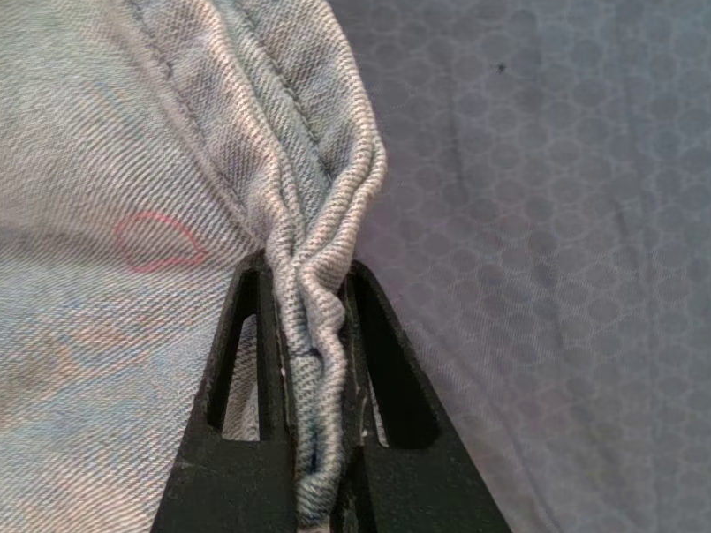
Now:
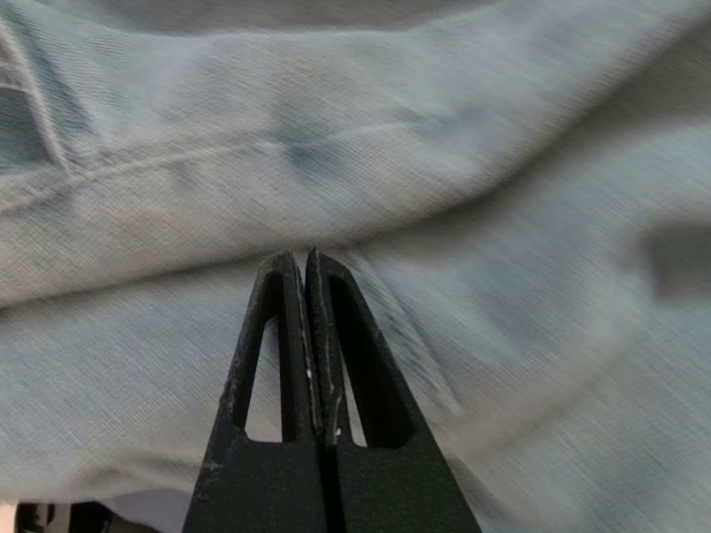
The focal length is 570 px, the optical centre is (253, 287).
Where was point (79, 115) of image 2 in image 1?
out of view
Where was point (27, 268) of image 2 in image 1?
out of view
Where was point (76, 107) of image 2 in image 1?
out of view
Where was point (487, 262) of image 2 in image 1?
out of view
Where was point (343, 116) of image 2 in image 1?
out of view
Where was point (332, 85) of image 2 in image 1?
out of view
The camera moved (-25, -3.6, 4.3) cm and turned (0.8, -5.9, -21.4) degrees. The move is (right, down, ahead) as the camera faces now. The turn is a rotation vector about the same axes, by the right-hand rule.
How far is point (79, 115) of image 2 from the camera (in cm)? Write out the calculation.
In image 1: out of view, so can't triangulate
Estimated depth ~ 15.2 cm
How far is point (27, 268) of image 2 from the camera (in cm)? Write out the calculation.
In image 1: out of view, so can't triangulate
Estimated depth ~ 15.8 cm
